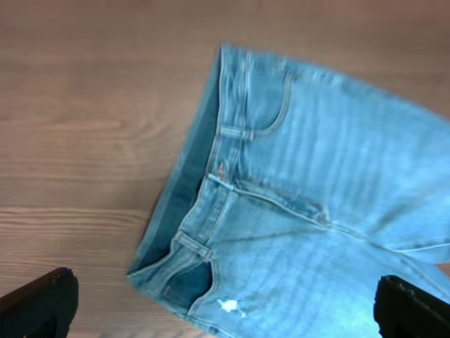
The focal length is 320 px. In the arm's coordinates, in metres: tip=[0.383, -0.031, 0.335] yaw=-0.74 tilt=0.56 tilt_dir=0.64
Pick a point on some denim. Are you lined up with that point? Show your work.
Denim: pixel (334, 190)
Where the gripper would land: (198, 222)
Offset right in the picture ≈ 0.197 m
Offset up in the picture ≈ 0.046 m
Picture right, in the arm's axes = (cos(yaw), sin(yaw)) = (cos(-0.74), sin(-0.74)) = (0.738, -0.674)
Picture up, in the arm's axes = (-sin(yaw), cos(yaw)) = (0.674, 0.738)
Move = offset right × picture right + offset up × picture up = 0.197 × (0.738, -0.674) + 0.046 × (0.674, 0.738) = (0.176, -0.099) m
Target = tip + move = (0.383, -0.031) + (0.176, -0.099) = (0.559, -0.130) m
Distance to move = √(0.176² + (-0.099)²) = 0.202 m
Lined up (within 0.02 m)? 0.202 ≥ 0.02, so no
